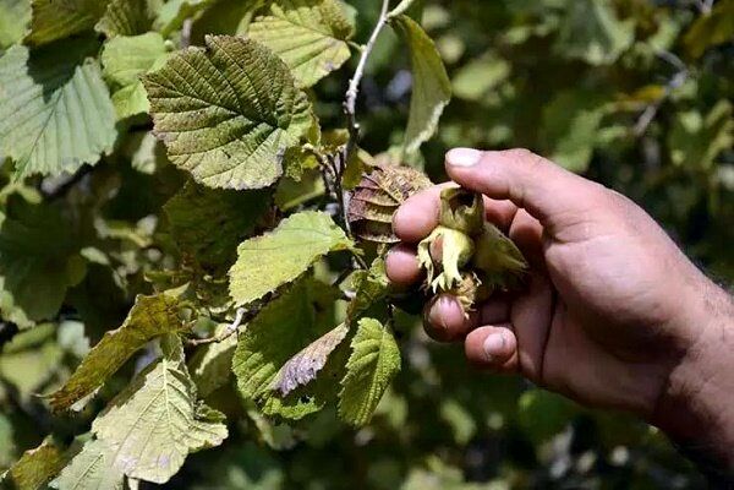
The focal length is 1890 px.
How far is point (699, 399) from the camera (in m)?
0.877
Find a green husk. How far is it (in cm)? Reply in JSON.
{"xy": [469, 251], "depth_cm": 81.6}
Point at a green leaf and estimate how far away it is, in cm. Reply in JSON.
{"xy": [228, 112], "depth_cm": 84.9}
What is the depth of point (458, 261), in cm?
81.4
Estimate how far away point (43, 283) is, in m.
0.990
